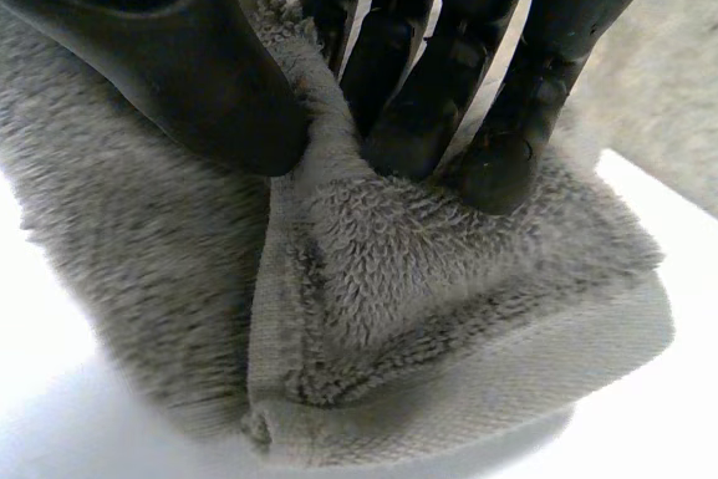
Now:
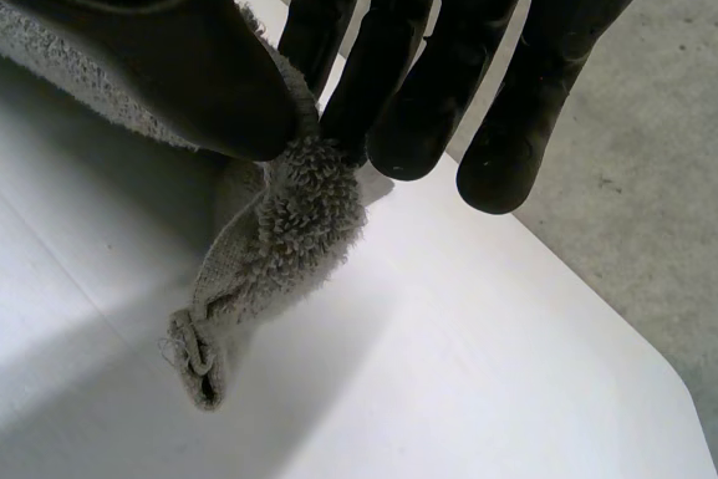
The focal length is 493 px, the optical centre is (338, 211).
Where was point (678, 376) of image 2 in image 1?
out of view
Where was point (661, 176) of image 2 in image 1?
out of view
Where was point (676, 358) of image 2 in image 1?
out of view
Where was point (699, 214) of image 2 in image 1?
out of view
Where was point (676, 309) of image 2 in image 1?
out of view
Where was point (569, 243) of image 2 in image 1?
out of view
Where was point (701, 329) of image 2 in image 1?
out of view
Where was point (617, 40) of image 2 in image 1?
out of view
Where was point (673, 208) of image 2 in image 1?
out of view
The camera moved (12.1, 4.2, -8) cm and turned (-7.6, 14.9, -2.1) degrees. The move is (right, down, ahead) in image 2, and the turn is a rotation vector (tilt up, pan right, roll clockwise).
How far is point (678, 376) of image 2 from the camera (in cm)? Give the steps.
Match in image 1: out of view, so can't triangulate
Depth by eye ≈ 58.9 cm
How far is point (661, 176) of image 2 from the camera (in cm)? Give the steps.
Match in image 1: out of view, so can't triangulate
Depth by eye ≈ 56.4 cm
